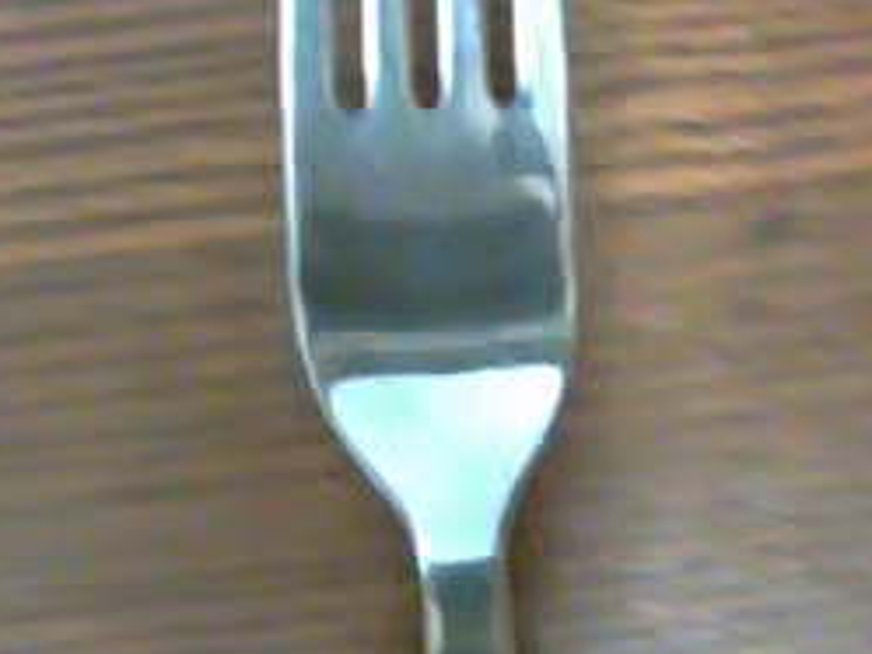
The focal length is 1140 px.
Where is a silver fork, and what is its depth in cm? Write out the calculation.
Pixel: (425, 187)
Opposite edges: (324, 405), (559, 397)
Size in the image = √((559 − 324)² + (405 − 397)²) = 235 px
Physical size ≈ 2.1 cm
Depth = focal length × physical size ÷ size in the image = 1140 × 2.1 ÷ 235 = 10.2 cm
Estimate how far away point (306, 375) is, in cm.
10.4
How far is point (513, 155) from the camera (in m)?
0.102
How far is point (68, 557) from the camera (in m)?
0.103
